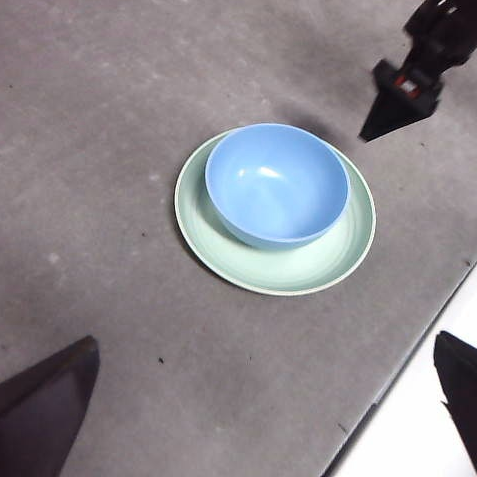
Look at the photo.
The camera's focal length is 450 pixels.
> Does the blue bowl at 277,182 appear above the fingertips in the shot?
Yes.
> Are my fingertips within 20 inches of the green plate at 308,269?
Yes.
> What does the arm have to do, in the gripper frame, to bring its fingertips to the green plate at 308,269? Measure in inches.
The gripper should go 1.5 inches to the right, 4.3 inches down and 11.4 inches forward.
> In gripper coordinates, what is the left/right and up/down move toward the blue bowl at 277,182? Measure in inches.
To line the gripper up with the blue bowl at 277,182 in its own frame, it should move 0.3 inches to the right and 1.6 inches down.
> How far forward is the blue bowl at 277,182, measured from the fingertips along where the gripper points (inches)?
Approximately 14.1 inches.
